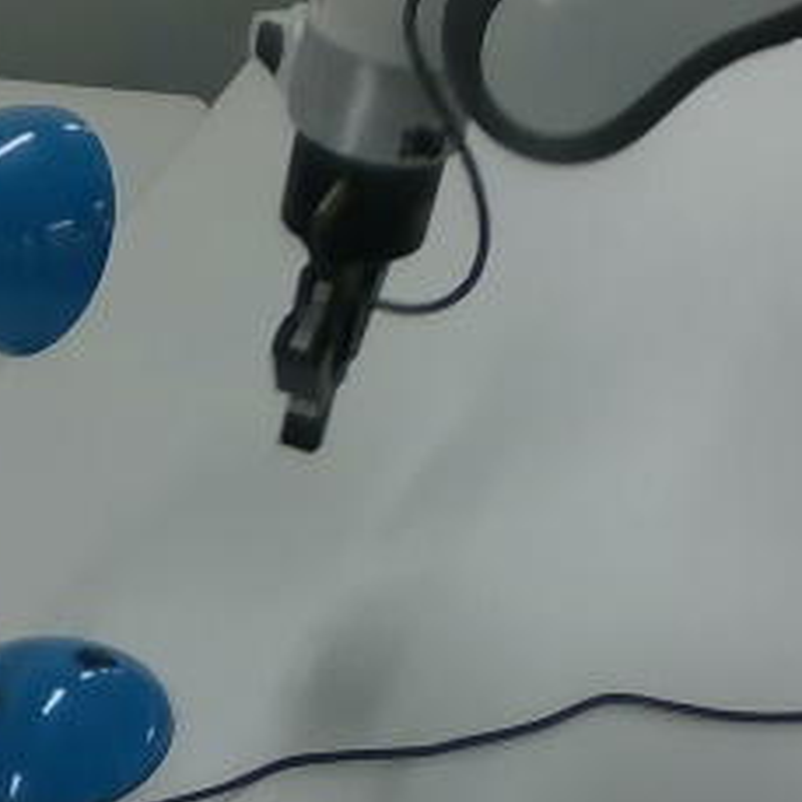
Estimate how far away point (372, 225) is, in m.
1.02
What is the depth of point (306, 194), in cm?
102.5
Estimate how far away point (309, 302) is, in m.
1.04
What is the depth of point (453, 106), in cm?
98.7
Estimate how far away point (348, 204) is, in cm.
101.5
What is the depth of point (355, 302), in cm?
106.1
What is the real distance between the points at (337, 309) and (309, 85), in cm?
11.2
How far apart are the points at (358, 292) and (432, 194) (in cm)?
6.1
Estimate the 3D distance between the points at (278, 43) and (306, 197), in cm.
7.9
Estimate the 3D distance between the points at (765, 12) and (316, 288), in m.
0.28
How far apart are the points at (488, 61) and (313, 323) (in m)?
0.20
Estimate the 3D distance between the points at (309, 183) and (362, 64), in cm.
7.1
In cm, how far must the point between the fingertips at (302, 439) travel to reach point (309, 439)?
1.7
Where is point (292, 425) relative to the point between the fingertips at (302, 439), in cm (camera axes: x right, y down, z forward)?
-0.7, -0.6, -1.8
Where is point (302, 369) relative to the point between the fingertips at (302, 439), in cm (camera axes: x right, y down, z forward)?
-0.5, -2.9, -7.9
